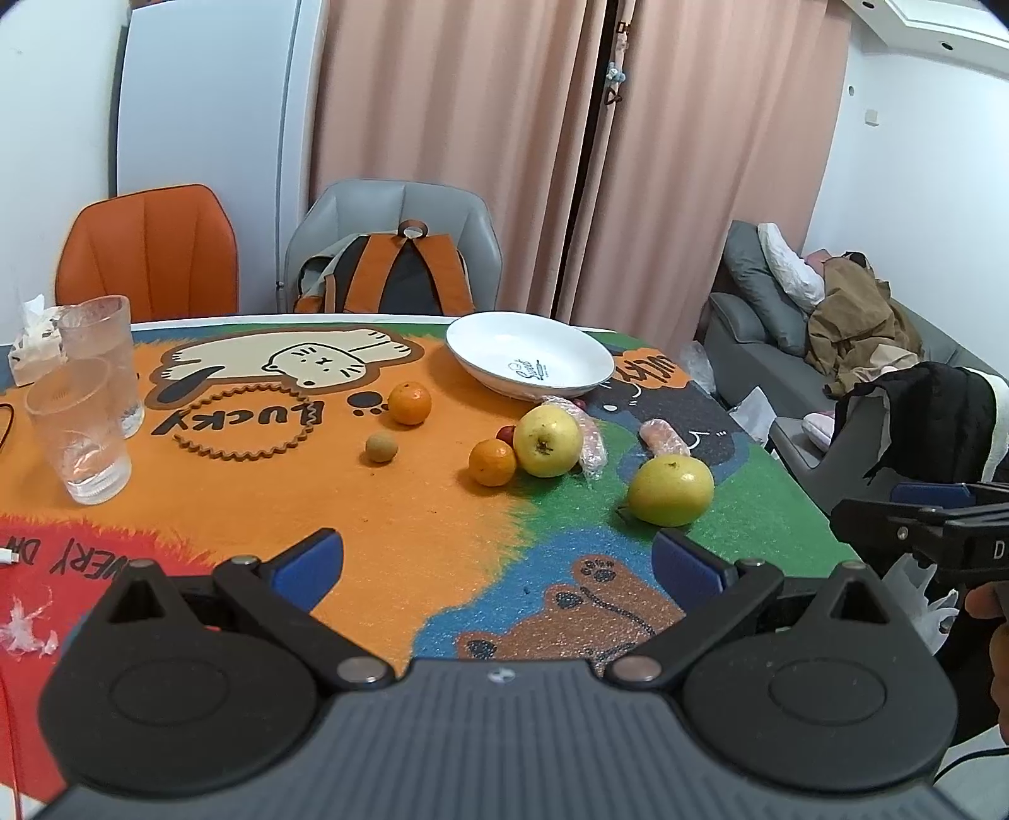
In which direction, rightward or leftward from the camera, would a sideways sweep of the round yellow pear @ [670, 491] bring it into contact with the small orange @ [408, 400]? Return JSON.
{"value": "leftward"}
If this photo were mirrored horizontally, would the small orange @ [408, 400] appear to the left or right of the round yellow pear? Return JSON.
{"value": "right"}
